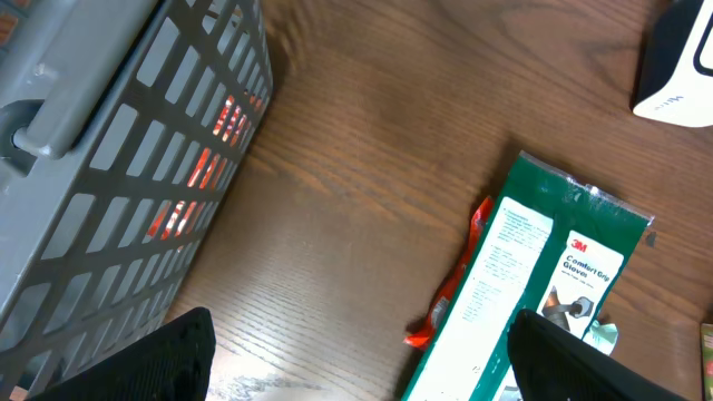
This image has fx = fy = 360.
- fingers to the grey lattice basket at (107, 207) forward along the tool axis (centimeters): 6
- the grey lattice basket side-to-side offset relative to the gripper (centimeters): left: 10
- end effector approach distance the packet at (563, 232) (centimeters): 21
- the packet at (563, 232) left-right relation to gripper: right
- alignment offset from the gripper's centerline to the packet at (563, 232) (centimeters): right: 19, down: 10
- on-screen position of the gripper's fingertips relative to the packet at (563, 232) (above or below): below
